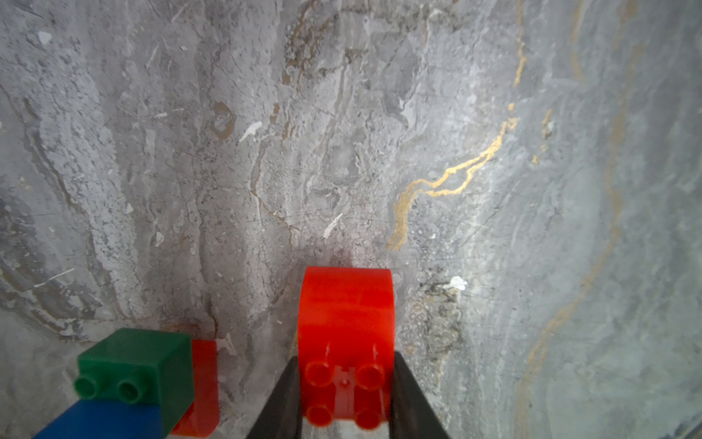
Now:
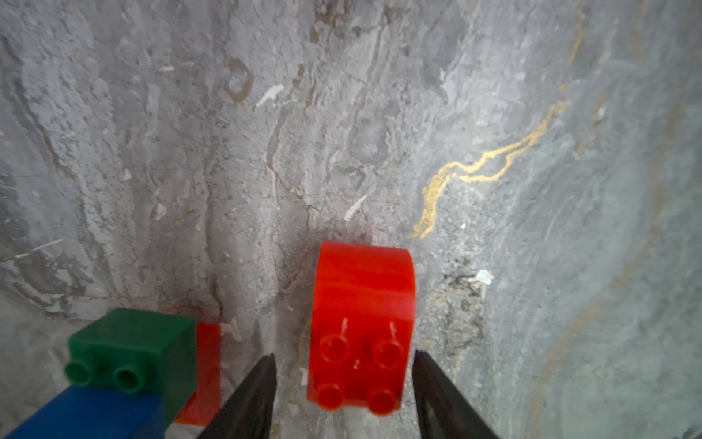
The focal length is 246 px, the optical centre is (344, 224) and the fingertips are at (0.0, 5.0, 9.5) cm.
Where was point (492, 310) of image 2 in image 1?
[468, 315]
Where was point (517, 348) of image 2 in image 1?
[497, 351]
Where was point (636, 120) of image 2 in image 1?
[584, 130]
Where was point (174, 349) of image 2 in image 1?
[172, 364]
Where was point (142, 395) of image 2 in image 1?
[142, 405]
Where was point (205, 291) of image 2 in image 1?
[201, 310]
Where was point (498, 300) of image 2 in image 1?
[473, 304]
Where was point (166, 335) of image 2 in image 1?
[163, 350]
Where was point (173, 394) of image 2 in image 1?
[171, 405]
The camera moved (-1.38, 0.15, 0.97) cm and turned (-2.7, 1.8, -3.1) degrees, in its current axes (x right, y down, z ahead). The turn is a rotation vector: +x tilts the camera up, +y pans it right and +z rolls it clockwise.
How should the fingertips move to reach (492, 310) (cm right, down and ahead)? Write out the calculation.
Same point in image 1: (468, 315)
Lens distortion: small
Without the rotation = (468, 315) rotated by (2.7, -1.8, 3.1) degrees = (452, 307)
Parallax in x = 452 - 492 = -40 px
Pixels from centre = 452 - 344 = 108 px
Depth = (focal length · move right - pixels from centre · move ahead) / parallax = (246 · (-1.38) - 108 · 0.97) / (-40) = (-339.48 - 104.76) / (-40) = -444.24 / (-40) = 11.1 cm
Right of the camera ≈ 6.7 cm
Down from the camera ≈ 3.6 cm
Offset = (right, down, depth) - fingertips = (6.7, 3.6, 11.1) - (0.0, 5.0, 9.5) = (6.7, -1.4, 1.6) cm
Would the fingertips close on that exact spot? no
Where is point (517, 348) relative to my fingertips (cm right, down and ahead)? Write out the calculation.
Same point in image 1: (497, 351)
Lens distortion: small
Without the rotation = (497, 351) rotated by (2.7, -1.8, 3.1) degrees = (477, 342)
Parallax in x = 477 - 517 = -40 px
Pixels from centre = 477 - 344 = 133 px
Depth = (focal length · move right - pixels from centre · move ahead) / parallax = (246 · (-1.38) - 133 · 0.97) / (-40) = (-339.48 - 129.01) / (-40) = -468.49 / (-40) = 11.7 cm
Right of the camera ≈ 8.3 cm
Down from the camera ≈ 5.5 cm
Offset = (right, down, depth) - fingertips = (8.3, 5.5, 11.7) - (0.0, 5.0, 9.5) = (8.3, 0.5, 2.2) cm
Would the fingertips close on that exact spot? no
